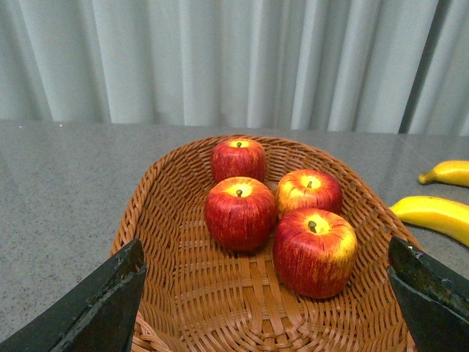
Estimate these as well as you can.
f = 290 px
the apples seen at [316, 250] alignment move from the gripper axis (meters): right 0.052; down 0.084
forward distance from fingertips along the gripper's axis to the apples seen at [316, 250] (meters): 0.084
